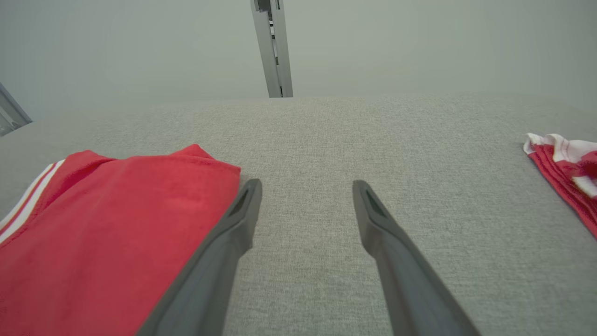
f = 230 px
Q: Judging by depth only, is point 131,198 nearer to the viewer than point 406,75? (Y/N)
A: Y
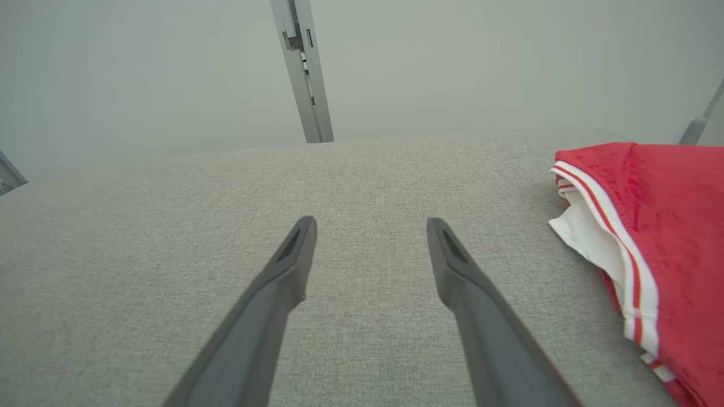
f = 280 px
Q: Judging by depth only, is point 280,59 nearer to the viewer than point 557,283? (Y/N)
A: N
